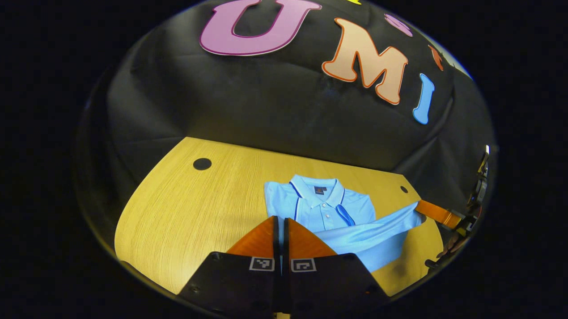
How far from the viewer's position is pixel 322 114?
1.245 feet

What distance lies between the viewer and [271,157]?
440 mm

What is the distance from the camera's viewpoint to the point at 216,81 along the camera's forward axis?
11.34 inches

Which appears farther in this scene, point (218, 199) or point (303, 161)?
point (303, 161)

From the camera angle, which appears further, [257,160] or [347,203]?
[257,160]

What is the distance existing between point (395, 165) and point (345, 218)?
0.493 metres

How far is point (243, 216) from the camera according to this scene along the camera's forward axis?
0.812 feet

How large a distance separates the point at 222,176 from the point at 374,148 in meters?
0.525

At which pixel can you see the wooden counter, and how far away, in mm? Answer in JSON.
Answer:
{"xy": [185, 212], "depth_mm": 210}

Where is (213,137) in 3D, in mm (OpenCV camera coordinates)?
(-220, -78, 400)

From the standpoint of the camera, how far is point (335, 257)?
0.062m

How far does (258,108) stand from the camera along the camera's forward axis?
355mm

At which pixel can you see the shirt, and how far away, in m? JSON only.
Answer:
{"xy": [328, 212], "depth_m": 0.295}

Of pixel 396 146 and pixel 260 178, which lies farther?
pixel 396 146

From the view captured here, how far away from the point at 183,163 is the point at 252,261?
36.4cm

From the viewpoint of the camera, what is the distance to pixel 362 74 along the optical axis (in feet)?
0.956

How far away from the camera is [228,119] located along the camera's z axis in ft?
1.202

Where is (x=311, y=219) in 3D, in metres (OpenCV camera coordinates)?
(0.058, 0.143, 0.273)

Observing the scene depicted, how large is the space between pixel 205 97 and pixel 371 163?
65.2 cm
